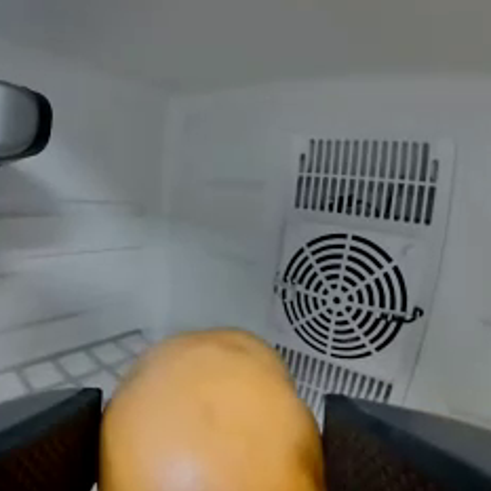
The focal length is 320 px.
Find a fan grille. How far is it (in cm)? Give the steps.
Location: (342, 289)
Endpoints: (299, 248), (388, 343)
Span in the image = √((388 - 299)² + (343 - 248)²) = 130 px
Physical span ≈ 8.1 cm
Depth = focal length × physical span / span in the image = 320 × 8.1 / 130 = 19.9 cm
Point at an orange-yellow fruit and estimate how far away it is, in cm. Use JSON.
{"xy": [209, 443], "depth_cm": 6.5}
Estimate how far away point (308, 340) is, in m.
0.20
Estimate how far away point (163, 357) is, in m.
0.09
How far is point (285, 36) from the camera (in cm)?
14.7
